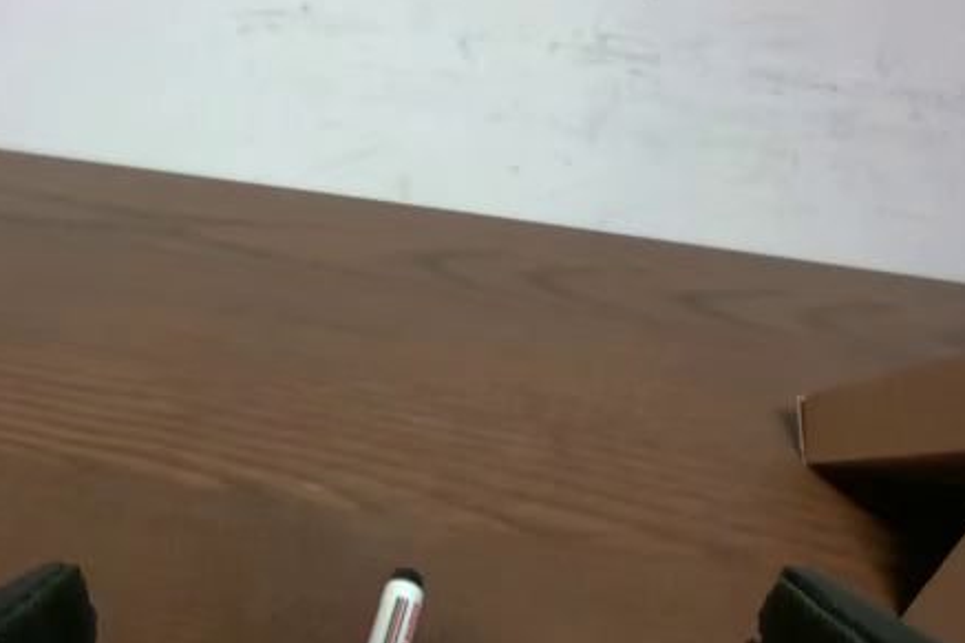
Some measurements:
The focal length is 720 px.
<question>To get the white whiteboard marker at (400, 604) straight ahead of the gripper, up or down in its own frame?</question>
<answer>down</answer>
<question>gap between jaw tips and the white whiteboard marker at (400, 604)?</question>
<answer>~18.4 cm</answer>
